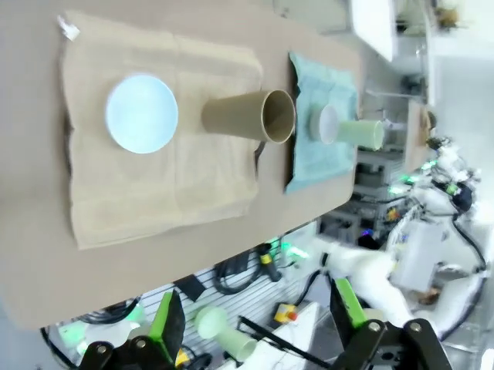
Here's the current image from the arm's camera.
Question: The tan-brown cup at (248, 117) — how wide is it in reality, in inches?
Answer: 2.8 inches

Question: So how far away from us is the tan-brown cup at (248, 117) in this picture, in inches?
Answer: 16.2 inches

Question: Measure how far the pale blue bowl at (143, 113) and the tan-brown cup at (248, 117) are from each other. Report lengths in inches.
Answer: 6.3 inches

